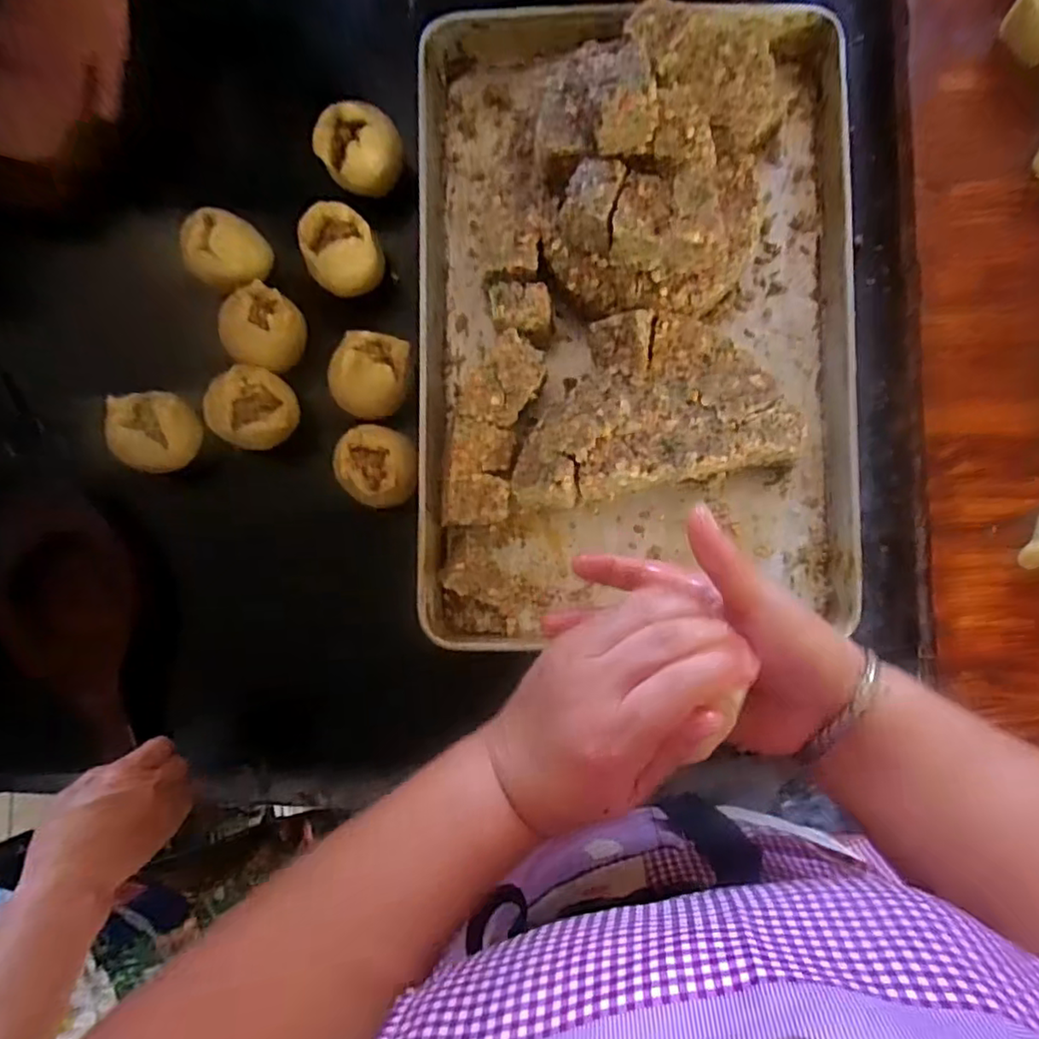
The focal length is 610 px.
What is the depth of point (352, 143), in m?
0.576
